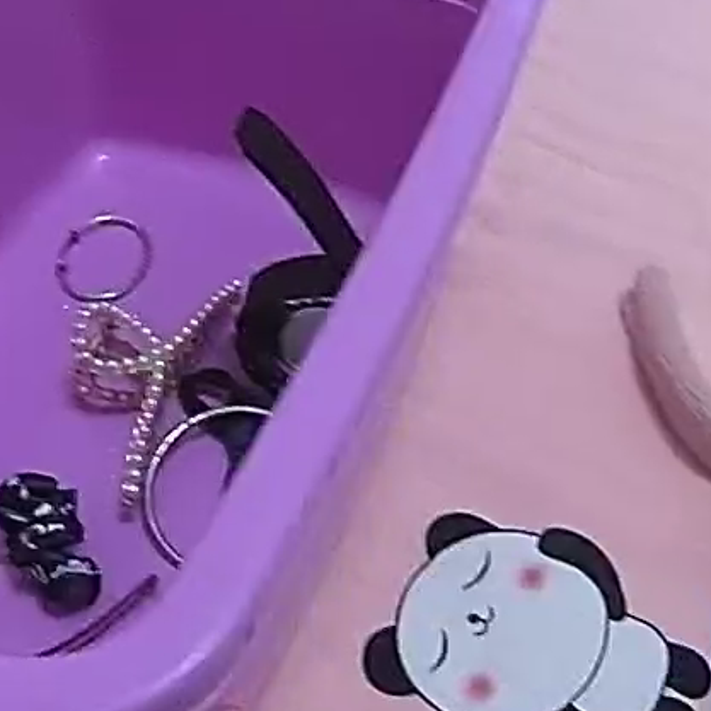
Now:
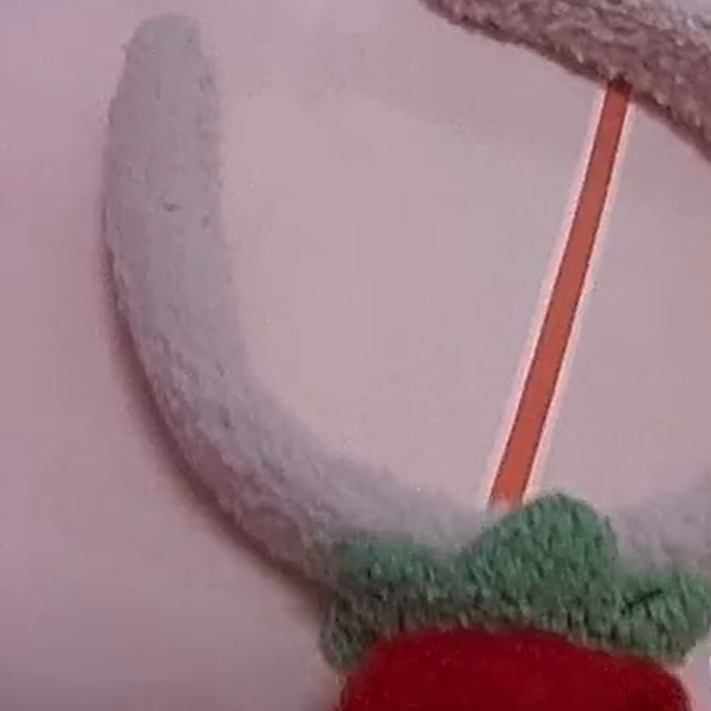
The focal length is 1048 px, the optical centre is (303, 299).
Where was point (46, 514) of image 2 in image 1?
[629, 472]
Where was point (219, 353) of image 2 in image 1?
out of view
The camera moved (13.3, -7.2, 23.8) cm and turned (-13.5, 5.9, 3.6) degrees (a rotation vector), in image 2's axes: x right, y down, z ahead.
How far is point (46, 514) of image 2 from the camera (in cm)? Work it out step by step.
Match in image 1: (629, 472)
Lens distortion: too large to triangulate
Depth ≈ 17.6 cm
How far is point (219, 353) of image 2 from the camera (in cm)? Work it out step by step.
Match in image 1: out of view, so can't triangulate
Depth ≈ 16.3 cm
